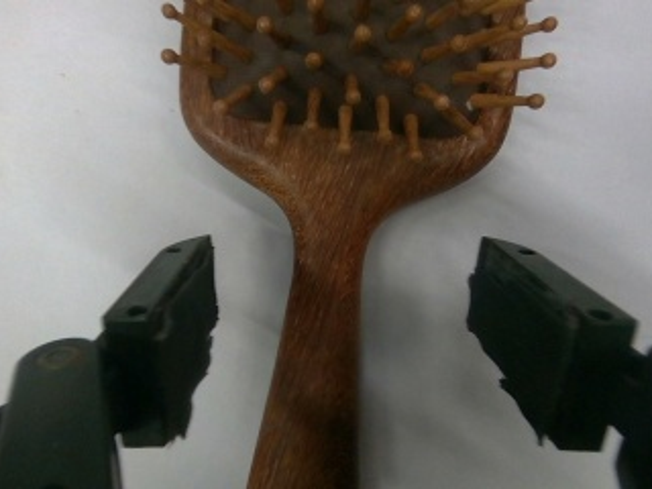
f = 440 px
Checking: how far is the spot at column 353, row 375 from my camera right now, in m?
approx. 0.107 meters

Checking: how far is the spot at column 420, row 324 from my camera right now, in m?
approx. 0.122 meters

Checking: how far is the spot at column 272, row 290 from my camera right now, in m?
approx. 0.120 meters

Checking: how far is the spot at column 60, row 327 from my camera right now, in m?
approx. 0.117 meters

